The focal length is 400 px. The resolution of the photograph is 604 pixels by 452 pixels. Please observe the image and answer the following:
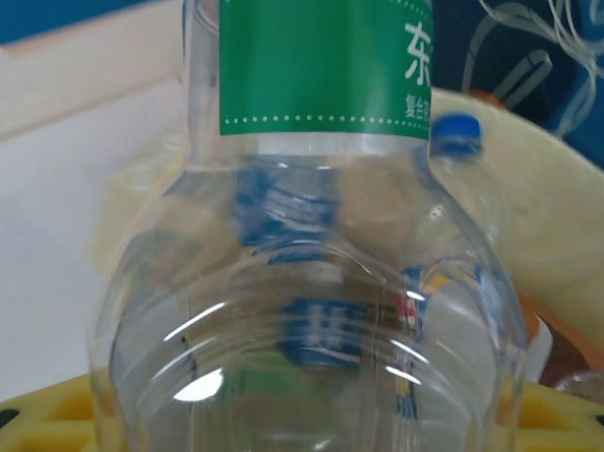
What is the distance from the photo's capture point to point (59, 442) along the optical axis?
58 millimetres

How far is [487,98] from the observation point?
256mm

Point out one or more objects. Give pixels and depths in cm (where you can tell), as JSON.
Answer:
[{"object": "blue cap", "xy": [455, 135], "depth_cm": 22.9}, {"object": "clear plastic bottle", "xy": [320, 318]}]

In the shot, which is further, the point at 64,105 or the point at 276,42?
the point at 64,105

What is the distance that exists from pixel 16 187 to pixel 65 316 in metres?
0.214

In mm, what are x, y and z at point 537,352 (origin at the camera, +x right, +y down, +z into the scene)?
(117, 63, 197)

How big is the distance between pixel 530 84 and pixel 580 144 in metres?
0.043

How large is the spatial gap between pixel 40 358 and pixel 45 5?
42.4cm

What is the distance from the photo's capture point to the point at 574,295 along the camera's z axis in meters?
0.231

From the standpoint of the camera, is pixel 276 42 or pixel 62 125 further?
pixel 62 125

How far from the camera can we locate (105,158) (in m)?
0.570

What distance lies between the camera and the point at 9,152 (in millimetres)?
568

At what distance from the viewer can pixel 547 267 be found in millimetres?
243

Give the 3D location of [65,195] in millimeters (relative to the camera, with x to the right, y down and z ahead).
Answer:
(-322, -42, 537)

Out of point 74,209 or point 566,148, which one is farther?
point 74,209

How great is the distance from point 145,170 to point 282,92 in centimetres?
14.1

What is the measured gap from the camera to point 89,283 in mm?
478

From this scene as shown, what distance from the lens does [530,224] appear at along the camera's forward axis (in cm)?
24.3
